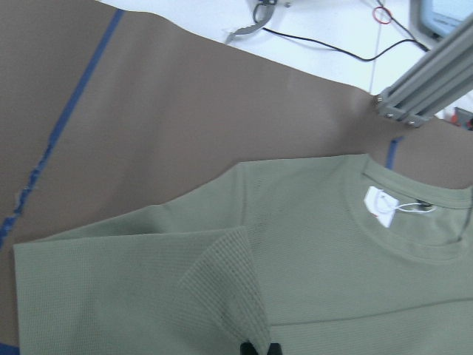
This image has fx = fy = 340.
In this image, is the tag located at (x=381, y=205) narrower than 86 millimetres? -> Yes.
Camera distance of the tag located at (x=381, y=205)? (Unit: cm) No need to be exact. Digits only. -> 38
